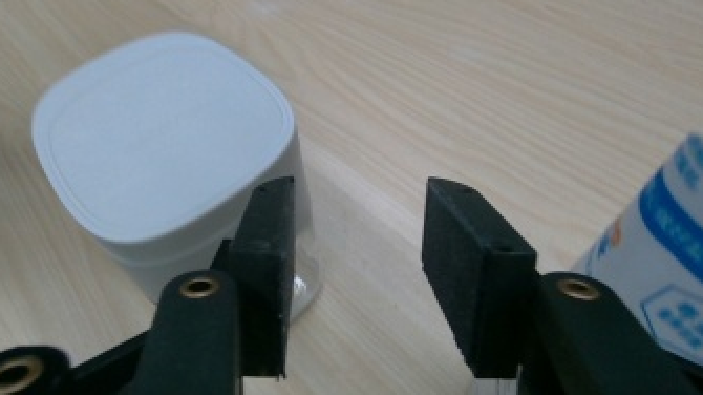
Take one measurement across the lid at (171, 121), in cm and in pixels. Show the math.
Actual span ≈ 7.2 cm
Endpoints: (59, 197), (253, 67)
Apparent span = √((253 - 59)² + (197 - 67)²) = 234 px
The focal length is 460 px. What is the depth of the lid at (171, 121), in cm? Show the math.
Distance from the camera = focal length × actual span / apparent span = 460 × 7.2 / 234 = 14.2 cm
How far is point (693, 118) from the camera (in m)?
0.28
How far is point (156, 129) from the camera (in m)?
0.14
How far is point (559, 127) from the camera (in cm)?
28.0
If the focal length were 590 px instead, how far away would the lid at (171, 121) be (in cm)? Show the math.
Distance from the camera = focal length × actual span / apparent span = 590 × 7.2 / 234 = 18.2 cm
